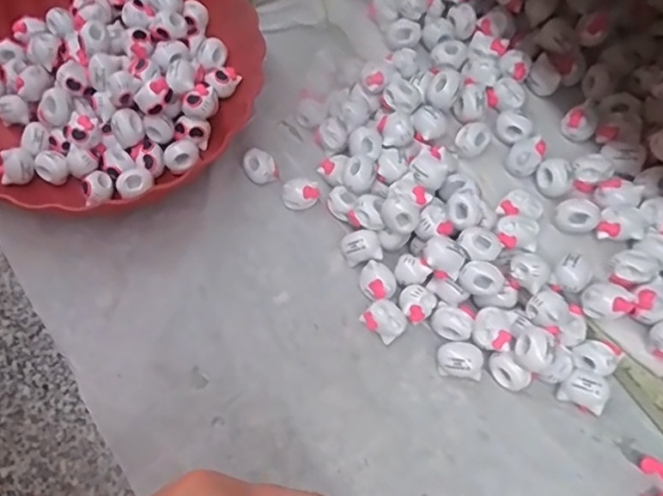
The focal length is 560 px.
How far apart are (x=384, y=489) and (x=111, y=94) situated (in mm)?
314

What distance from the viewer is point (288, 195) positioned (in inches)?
15.57

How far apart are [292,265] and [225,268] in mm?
47

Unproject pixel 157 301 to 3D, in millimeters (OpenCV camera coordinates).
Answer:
(-117, 36, 358)

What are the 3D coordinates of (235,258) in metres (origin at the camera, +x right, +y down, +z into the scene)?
(-0.068, 0.008, 0.382)

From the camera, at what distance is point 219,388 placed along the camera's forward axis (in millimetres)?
344

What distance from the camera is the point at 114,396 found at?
0.331 metres

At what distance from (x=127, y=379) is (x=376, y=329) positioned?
0.529 feet

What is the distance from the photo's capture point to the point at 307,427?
346 mm

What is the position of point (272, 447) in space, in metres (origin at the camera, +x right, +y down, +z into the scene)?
(-0.038, 0.124, 0.338)

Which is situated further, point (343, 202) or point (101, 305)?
point (343, 202)

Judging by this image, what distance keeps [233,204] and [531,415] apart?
0.775 ft

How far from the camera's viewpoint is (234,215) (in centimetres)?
39.6

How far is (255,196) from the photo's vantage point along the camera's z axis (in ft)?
1.335

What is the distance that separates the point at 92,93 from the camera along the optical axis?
1.300 ft

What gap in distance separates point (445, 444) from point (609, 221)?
17.6cm

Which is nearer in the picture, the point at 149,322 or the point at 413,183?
the point at 149,322

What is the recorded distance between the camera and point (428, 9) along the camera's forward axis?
446 mm

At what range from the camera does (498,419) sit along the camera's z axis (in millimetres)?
362

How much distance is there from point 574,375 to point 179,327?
9.57 inches
